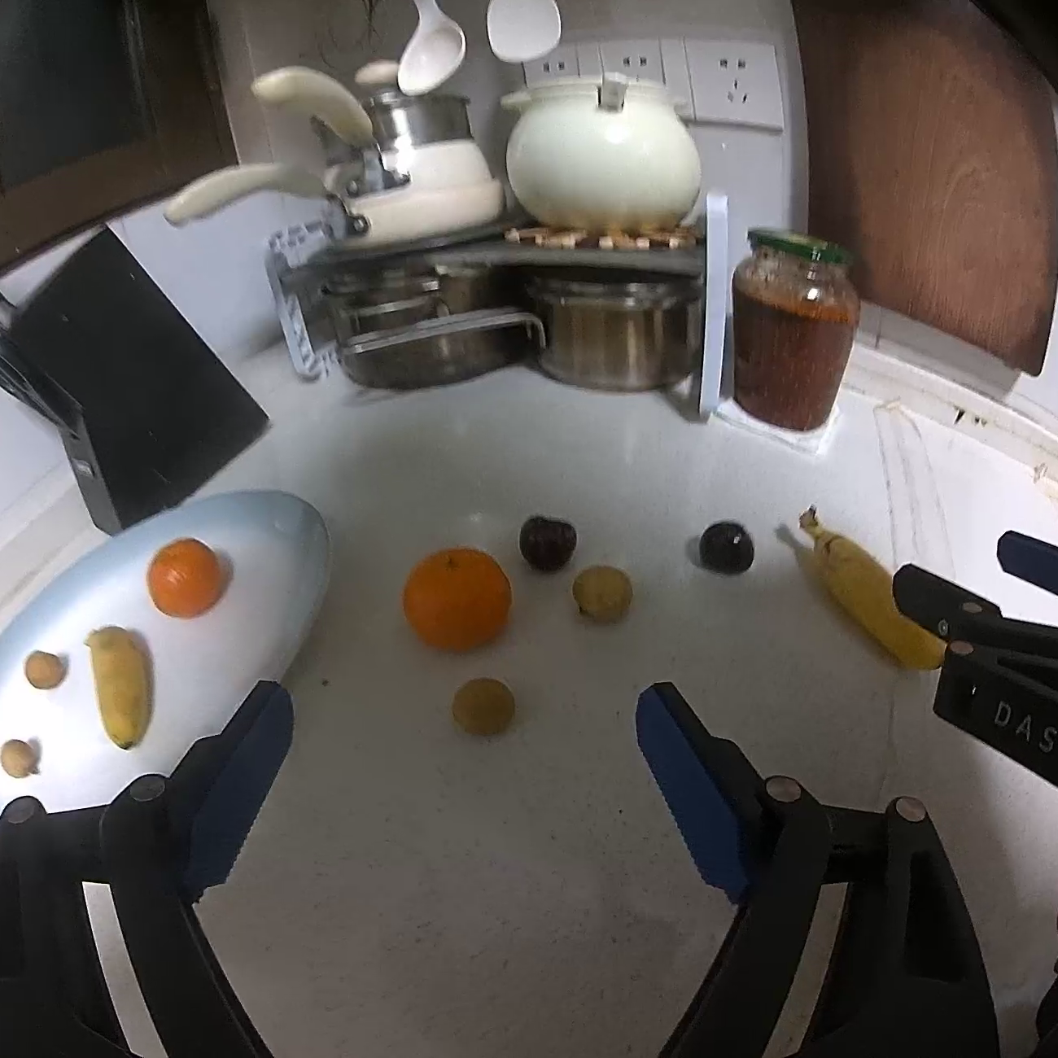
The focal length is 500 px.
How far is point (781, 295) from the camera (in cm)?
25.5
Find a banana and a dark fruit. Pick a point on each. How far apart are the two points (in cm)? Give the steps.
Banana: pixel (123, 684), depth ≈ 20.5 cm
Dark fruit: pixel (548, 541), depth ≈ 24.3 cm
Gap across the image ≈ 22.5 cm
Depth gap = 24.3 - 20.5 = 3.8 cm
Straight-line distance = √(gap across the image² + depth gap²) = √(22.5² + 3.8²) = 22.8 cm
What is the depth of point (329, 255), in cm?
39.1
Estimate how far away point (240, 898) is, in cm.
14.7
